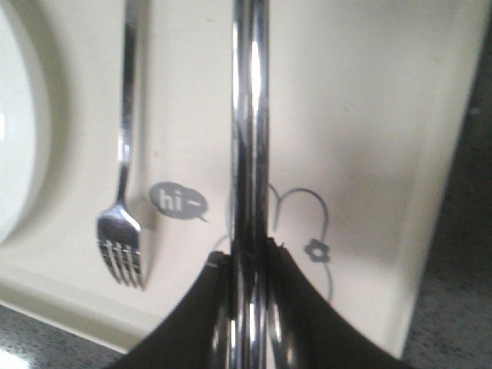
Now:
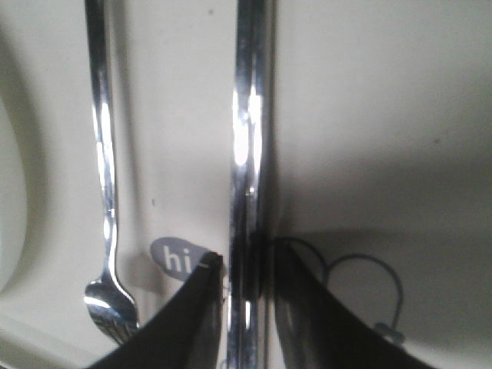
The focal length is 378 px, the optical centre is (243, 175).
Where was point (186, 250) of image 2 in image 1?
[178, 192]
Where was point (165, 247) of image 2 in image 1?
[161, 190]
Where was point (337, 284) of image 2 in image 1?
[286, 212]
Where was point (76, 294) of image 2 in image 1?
[80, 234]
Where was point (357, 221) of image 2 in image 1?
[300, 166]
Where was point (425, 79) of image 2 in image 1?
[343, 71]
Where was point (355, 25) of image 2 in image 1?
[303, 35]
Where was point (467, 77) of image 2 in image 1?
[367, 71]
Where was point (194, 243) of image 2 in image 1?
[186, 186]
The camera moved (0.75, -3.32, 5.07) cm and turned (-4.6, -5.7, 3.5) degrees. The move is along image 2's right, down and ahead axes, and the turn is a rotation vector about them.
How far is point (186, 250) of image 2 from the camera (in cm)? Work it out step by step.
Same point in image 1: (178, 192)
Lens distortion: small
Corrected for the turn = (178, 192) rotated by (4.6, 5.7, -3.5) degrees = (216, 164)
Disparity in y = 164 - 250 = -86 px
Pixels from centre = 164 - 175 = -11 px
Depth = (focal length * move down - pixels from centre * move ahead) / disparity = (378 * (-3.32) - (-11) * 5.07) / (-86) = (-1254.96 - (-55.77)) / (-86) = -1199.19 / (-86) = 13.9 cm
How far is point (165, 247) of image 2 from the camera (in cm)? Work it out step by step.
Same point in image 1: (161, 190)
Lens distortion: small
Corrected for the turn = (161, 190) rotated by (4.6, 5.7, -3.5) degrees = (200, 163)
Disparity in y = 163 - 247 = -84 px
Pixels from centre = 163 - 175 = -12 px
Depth = (focal length * move down - pixels from centre * move ahead) / disparity = (378 * (-3.32) - (-12) * 5.07) / (-84) = (-1254.96 - (-60.84)) / (-84) = -1194.12 / (-84) = 14.2 cm
